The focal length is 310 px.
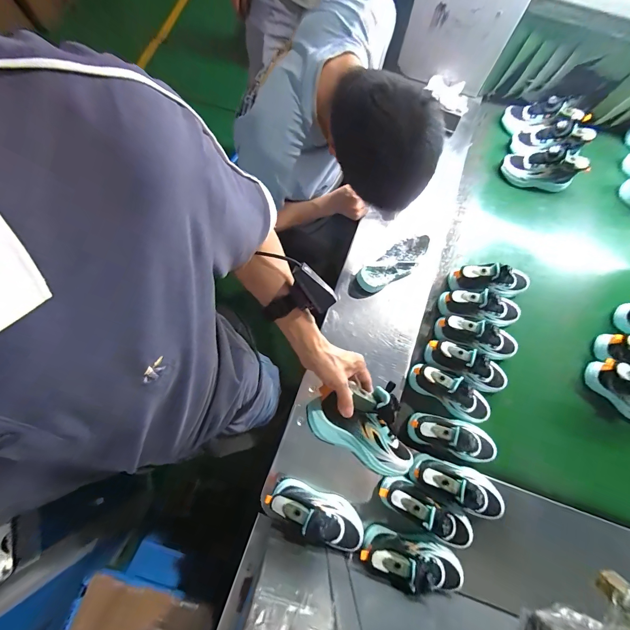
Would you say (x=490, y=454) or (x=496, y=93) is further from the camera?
(x=496, y=93)

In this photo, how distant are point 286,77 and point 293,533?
0.916 m

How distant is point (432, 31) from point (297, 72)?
0.578 m

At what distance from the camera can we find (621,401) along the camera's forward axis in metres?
0.747

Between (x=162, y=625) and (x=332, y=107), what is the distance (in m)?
1.330

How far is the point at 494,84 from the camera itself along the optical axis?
36.57 inches

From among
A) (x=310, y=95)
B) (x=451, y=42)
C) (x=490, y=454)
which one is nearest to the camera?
(x=310, y=95)

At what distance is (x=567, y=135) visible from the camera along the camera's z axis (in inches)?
34.26

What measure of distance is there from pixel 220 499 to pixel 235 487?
8.2cm

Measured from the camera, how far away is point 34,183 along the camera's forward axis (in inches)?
5.07

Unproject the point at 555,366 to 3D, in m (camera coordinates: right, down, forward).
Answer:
(0.647, 0.138, 0.824)

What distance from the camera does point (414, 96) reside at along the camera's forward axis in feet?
1.508

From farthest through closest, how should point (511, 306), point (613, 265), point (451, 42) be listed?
1. point (613, 265)
2. point (451, 42)
3. point (511, 306)

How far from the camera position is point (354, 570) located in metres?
0.589

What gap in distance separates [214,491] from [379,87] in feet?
5.031

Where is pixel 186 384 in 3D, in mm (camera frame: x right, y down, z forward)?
(-138, 75, 329)

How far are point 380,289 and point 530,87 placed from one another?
0.793 m

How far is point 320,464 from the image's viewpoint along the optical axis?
0.704 metres

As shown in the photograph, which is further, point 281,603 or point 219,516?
point 219,516

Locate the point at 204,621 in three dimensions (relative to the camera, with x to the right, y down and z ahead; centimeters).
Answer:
(-30.4, 84.5, 84.2)

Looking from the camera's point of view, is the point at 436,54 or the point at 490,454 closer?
the point at 490,454

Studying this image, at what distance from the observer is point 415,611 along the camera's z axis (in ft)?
1.743

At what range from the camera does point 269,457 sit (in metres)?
1.508
